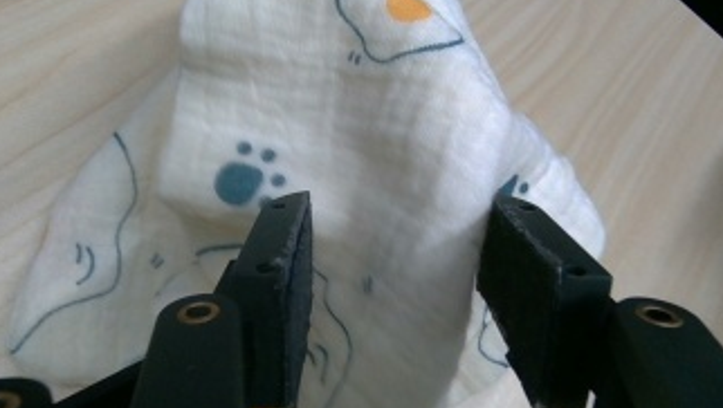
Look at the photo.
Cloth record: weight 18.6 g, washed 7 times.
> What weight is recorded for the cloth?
The cloth's recorded weight is 18.6 g.
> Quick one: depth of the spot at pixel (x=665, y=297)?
0.203m
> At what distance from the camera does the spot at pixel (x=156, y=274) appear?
0.129m
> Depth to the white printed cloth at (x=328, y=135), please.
0.110m
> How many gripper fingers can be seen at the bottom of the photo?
There are two gripper fingers.
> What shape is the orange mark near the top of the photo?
Rounded, like an oval
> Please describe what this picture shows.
A crumpled white cloth with blue line drawings, a paw print and an orange spot lies on a light wood-grain surface, with two black gripper fingers in front of it.
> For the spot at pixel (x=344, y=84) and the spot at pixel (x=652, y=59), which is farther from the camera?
the spot at pixel (x=652, y=59)
